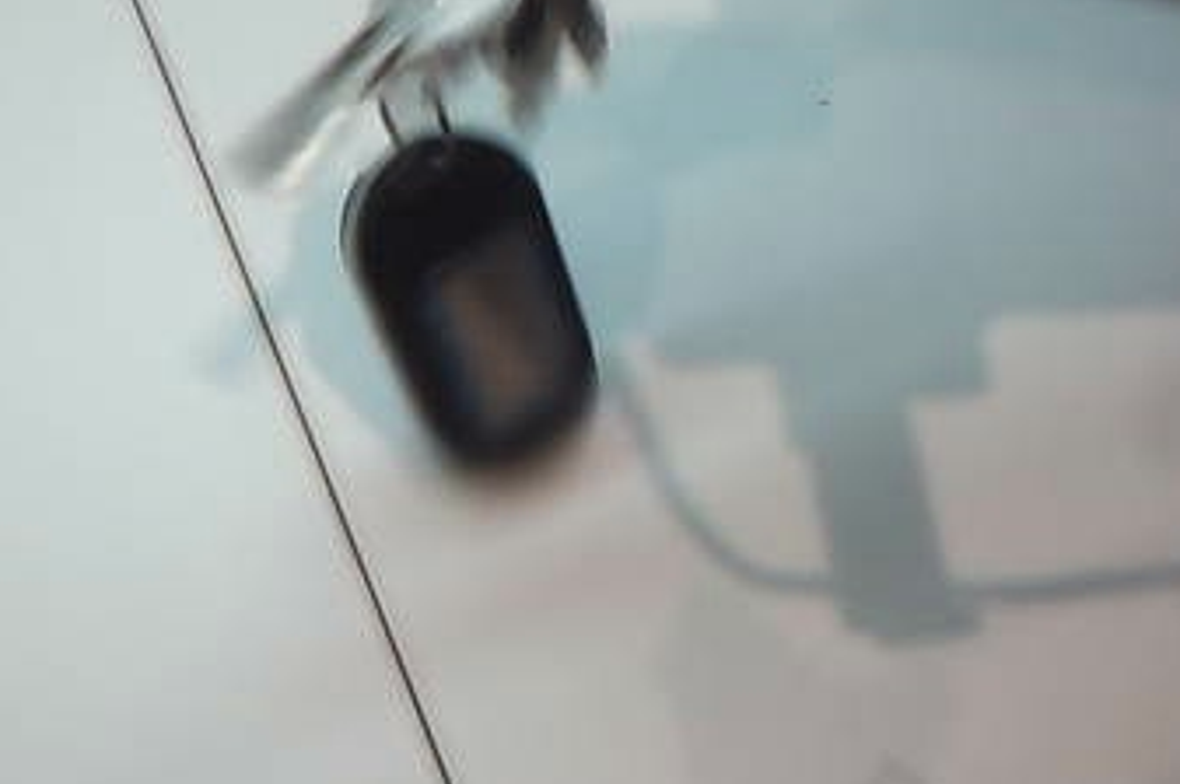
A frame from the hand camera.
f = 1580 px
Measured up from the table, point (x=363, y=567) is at 0.0 centimeters.
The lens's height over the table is 27.1 centimeters.
